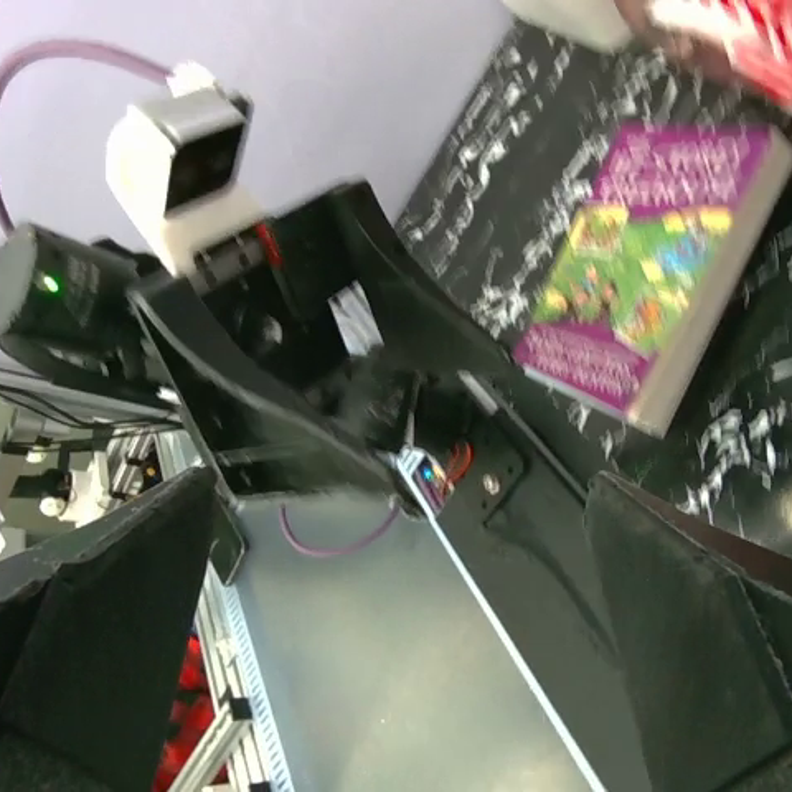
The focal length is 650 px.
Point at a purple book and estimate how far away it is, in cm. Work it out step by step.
Position in the image: (652, 256)
Edges: (584, 400), (714, 128)
Span in the image = √((714 - 584)² + (400 - 128)²) = 301 px
Real span ≈ 20.2 cm
Distance = focal length · real span / span in the image = 650 · 20.2 / 301 = 43.6 cm
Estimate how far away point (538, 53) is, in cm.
65.3
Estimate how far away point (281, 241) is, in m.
0.295
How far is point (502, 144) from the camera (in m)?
0.665
